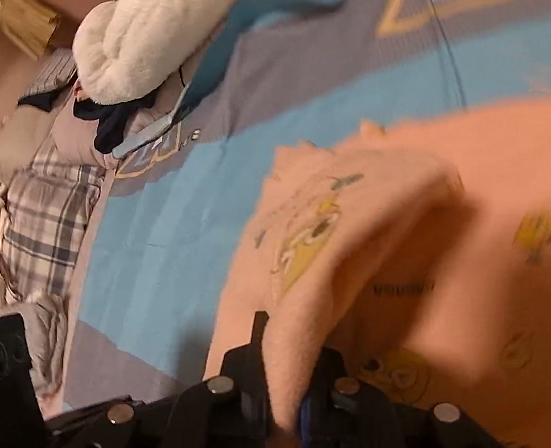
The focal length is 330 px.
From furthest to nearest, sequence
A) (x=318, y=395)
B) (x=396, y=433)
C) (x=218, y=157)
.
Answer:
(x=218, y=157) → (x=318, y=395) → (x=396, y=433)

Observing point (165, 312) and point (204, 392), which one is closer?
point (204, 392)

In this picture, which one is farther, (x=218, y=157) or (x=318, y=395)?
(x=218, y=157)

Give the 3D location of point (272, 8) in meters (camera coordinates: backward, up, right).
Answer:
(-0.328, 0.260, -0.005)

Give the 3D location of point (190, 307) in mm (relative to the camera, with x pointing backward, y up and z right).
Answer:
(-268, -72, -74)

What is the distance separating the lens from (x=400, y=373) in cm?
11.3

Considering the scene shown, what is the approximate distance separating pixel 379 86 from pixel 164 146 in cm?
42.3

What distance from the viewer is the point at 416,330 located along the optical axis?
118mm

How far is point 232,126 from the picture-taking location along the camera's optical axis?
0.34m

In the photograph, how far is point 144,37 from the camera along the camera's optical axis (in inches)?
15.21

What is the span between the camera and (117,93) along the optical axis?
1.581 ft

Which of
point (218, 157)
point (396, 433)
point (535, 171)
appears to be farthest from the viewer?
point (218, 157)

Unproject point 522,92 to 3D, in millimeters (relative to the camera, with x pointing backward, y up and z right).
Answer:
(-129, 75, 135)

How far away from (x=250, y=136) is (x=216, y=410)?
0.904ft

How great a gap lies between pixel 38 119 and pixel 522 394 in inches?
57.13

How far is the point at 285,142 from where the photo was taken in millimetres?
266

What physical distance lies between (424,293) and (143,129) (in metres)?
0.65

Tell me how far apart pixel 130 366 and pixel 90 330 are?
7.94 inches

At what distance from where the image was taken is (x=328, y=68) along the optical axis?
26.7 centimetres

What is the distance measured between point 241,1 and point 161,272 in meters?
0.33

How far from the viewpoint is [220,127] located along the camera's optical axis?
1.140 feet

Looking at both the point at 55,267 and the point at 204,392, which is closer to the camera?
the point at 204,392

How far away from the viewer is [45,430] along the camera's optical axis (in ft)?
0.43
